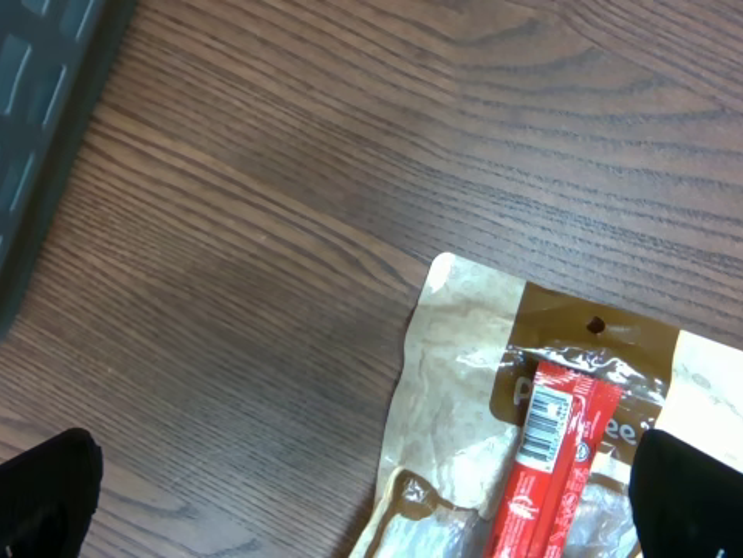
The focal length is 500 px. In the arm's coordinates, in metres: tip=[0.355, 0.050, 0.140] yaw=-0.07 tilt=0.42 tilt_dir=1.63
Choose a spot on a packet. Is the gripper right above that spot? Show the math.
Packet: at (496, 324)
Spot straight below the gripper: (371, 338)
Gap right in the picture ≈ 0.058 m
Gap up in the picture ≈ 0.009 m
Picture right, in the arm's axes = (cos(yaw), sin(yaw)) = (cos(-0.07), sin(-0.07)) = (0.998, -0.070)
Picture up, in the arm's axes = (-sin(yaw), cos(yaw)) = (0.070, 0.998)
Move = gap right · picture right + gap up · picture up = 0.058 · (0.998, -0.070) + 0.009 · (0.070, 0.998) = (0.059, 0.005) m
Target = tip + move = (0.355, 0.050) + (0.059, 0.005) = (0.414, 0.055) m
Length of the move = √(0.059² + 0.005²) = 0.059 m
Lined up (within 0.02 m)? 0.059 ≥ 0.02, so no
